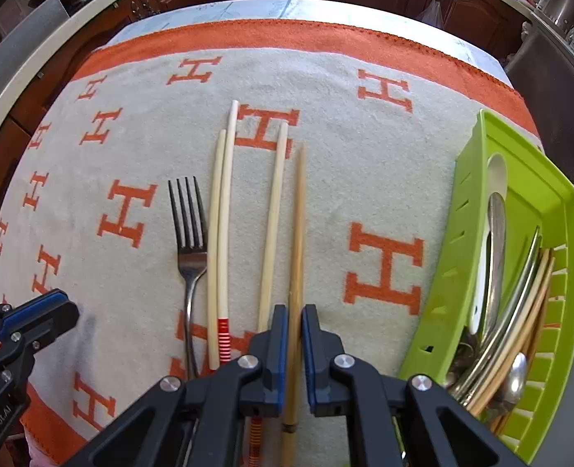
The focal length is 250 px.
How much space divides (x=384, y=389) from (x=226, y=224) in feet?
0.370

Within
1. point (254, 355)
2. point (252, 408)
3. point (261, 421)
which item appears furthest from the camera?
point (261, 421)

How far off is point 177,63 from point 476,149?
274mm

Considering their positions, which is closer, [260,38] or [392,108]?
[392,108]

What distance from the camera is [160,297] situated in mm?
132

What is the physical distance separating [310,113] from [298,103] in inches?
0.54

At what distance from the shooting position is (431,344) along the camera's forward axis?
0.303 ft

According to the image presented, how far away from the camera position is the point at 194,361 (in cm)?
12.0

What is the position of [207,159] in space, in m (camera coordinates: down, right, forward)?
(-0.050, -0.053, 0.158)

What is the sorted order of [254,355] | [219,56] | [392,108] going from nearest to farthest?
[254,355] → [392,108] → [219,56]

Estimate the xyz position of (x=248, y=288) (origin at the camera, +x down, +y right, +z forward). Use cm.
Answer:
(2.9, -2.1, 13.2)

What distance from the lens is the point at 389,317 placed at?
12.3 cm

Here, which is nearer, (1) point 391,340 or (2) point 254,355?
(2) point 254,355

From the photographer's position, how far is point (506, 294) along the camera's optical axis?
0.117 meters

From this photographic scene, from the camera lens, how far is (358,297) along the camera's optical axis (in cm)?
12.7

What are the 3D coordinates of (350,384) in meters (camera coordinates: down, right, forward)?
(0.048, 0.020, 0.069)

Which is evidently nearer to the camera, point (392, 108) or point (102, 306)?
point (102, 306)

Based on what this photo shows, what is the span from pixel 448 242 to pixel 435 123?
10.3cm

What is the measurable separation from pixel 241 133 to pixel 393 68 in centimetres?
15.7

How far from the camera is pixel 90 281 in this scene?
0.450ft

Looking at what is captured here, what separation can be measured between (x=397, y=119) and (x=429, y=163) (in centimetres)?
4.2

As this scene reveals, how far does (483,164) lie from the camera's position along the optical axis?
0.321ft

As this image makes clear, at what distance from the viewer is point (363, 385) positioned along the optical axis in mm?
64
